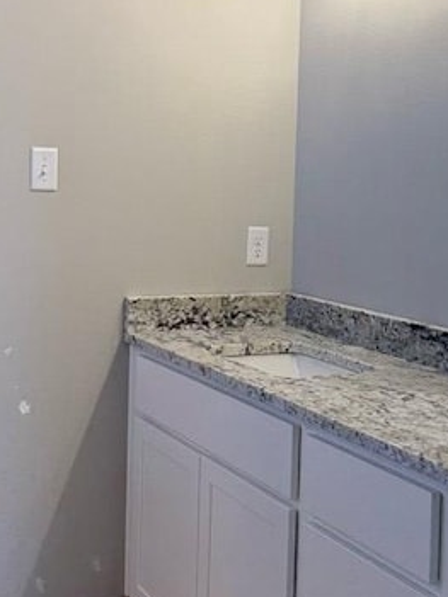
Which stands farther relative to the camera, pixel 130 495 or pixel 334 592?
pixel 130 495

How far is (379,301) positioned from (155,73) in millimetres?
891

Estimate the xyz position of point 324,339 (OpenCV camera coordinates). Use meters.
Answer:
(0.28, 0.11, 2.74)

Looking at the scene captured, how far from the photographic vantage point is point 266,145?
115 inches

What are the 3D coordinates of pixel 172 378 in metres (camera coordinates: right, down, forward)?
(-0.13, 0.20, 2.49)

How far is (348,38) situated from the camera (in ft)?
8.82

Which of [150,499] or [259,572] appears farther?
[150,499]

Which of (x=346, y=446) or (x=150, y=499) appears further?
(x=150, y=499)

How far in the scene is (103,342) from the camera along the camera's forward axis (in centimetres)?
275

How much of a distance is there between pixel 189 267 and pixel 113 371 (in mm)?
374

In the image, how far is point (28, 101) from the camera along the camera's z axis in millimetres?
2560

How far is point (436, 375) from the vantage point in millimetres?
2313

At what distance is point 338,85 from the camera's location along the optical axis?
9.00 ft

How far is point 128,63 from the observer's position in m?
2.68

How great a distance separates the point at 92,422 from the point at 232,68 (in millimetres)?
1099

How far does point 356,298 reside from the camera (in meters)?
2.70

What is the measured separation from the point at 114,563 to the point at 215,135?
128 cm

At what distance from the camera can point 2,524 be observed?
2687mm

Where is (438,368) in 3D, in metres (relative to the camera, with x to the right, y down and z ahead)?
(0.51, 0.16, 2.34)

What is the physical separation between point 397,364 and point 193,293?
0.70 metres

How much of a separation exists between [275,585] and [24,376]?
969 mm
